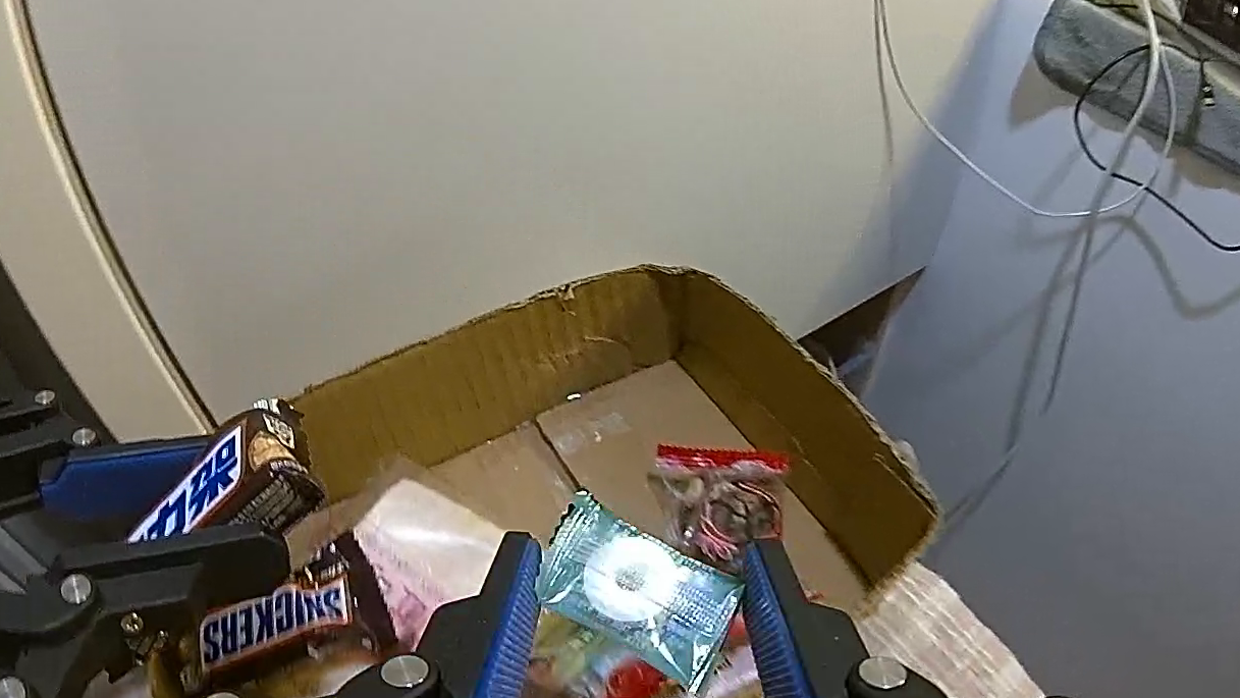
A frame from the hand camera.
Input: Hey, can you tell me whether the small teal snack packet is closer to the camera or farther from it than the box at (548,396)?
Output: closer
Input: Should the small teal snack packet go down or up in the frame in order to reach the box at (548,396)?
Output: up
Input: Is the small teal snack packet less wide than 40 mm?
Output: Yes.
